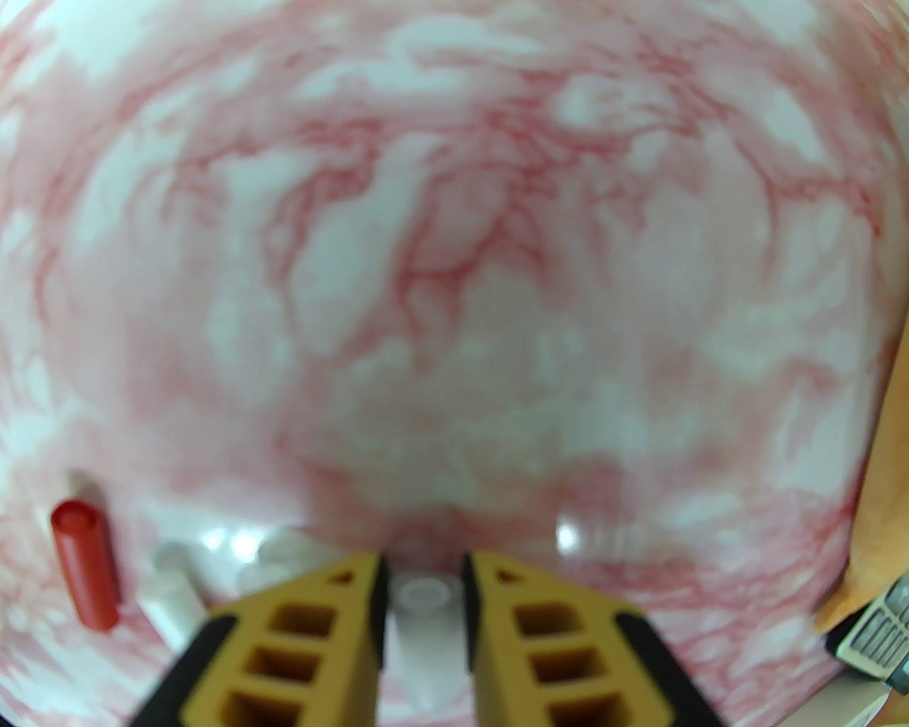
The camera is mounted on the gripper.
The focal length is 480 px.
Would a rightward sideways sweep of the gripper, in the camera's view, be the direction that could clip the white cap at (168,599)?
no
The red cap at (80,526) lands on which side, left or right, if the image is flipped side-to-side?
right
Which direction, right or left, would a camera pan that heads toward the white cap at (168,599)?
left
